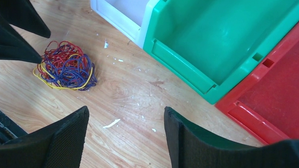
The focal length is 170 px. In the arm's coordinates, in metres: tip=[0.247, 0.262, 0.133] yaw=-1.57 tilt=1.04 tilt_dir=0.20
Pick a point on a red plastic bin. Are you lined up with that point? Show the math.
Red plastic bin: at (276, 93)
Going straight down, the gripper lands at: (155, 111)
Offset right in the image ~ 0.154 m
Offset up in the image ~ 0.022 m
Image right, in the arm's axes = (cos(yaw), sin(yaw)) = (cos(-1.57), sin(-1.57)) = (0.001, -1.000)
Image up, in the arm's axes = (-sin(yaw), cos(yaw)) = (1.000, 0.001)
Move = offset right * image right + offset up * image up = 0.154 * (0.001, -1.000) + 0.022 * (1.000, 0.001) = (0.022, -0.154) m
New position = tip + move = (0.247, 0.262) + (0.022, -0.154) = (0.269, 0.108) m
Length of the move = sqrt(0.022**2 + (-0.154)**2) = 0.156 m
Lined up (within 0.02 m)? 0.156 >= 0.02, so no
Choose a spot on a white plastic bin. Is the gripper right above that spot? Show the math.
White plastic bin: at (117, 14)
Going straight down, the gripper lands at: (155, 111)
Offset right in the image ~ -0.045 m
Offset up in the image ~ 0.143 m
Image right, in the arm's axes = (cos(yaw), sin(yaw)) = (cos(-1.57), sin(-1.57)) = (0.001, -1.000)
Image up, in the arm's axes = (-sin(yaw), cos(yaw)) = (1.000, 0.001)
Move = offset right * image right + offset up * image up = -0.045 * (0.001, -1.000) + 0.143 * (1.000, 0.001) = (0.143, 0.045) m
New position = tip + move = (0.247, 0.262) + (0.143, 0.045) = (0.390, 0.307) m
Length of the move = sqrt(0.143**2 + 0.045**2) = 0.150 m
Lined up (within 0.02 m)? 0.150 >= 0.02, so no
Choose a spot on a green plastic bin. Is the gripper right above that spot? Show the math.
Green plastic bin: at (220, 38)
Going straight down, the gripper lands at: (155, 111)
Offset right in the image ~ 0.096 m
Offset up in the image ~ 0.103 m
Image right, in the arm's axes = (cos(yaw), sin(yaw)) = (cos(-1.57), sin(-1.57)) = (0.001, -1.000)
Image up, in the arm's axes = (-sin(yaw), cos(yaw)) = (1.000, 0.001)
Move = offset right * image right + offset up * image up = 0.096 * (0.001, -1.000) + 0.103 * (1.000, 0.001) = (0.103, -0.096) m
New position = tip + move = (0.247, 0.262) + (0.103, -0.096) = (0.350, 0.166) m
Length of the move = sqrt(0.103**2 + (-0.096)**2) = 0.141 m
Lined up (within 0.02 m)? 0.141 >= 0.02, so no
